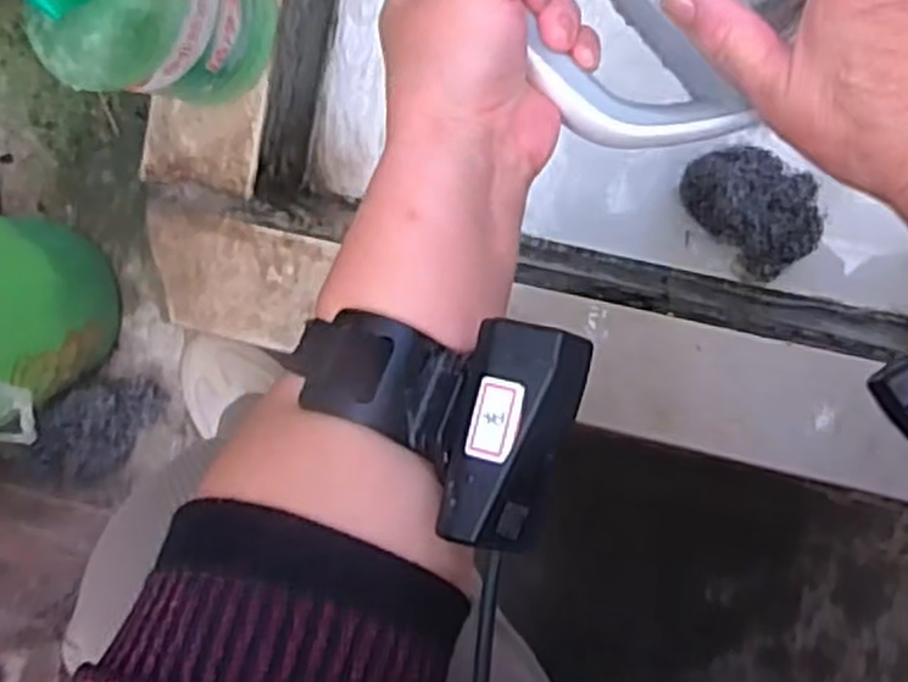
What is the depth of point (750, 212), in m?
0.67
